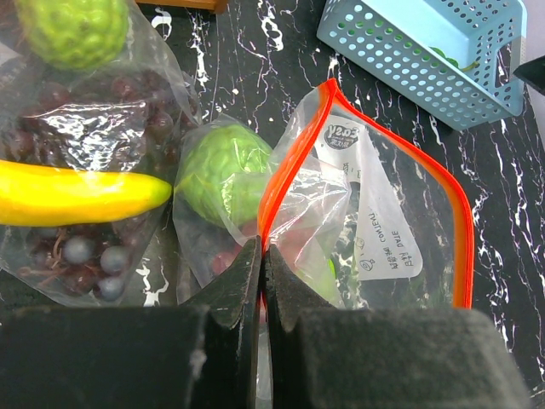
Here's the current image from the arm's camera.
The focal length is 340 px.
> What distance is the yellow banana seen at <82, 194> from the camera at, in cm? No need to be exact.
21 centimeters
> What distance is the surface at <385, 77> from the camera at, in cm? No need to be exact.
44 centimeters
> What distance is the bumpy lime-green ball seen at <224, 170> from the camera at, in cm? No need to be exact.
23 centimeters
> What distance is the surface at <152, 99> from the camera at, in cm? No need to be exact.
23 centimeters
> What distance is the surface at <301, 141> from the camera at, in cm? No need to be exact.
16 centimeters
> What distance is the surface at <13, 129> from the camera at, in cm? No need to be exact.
20 centimeters
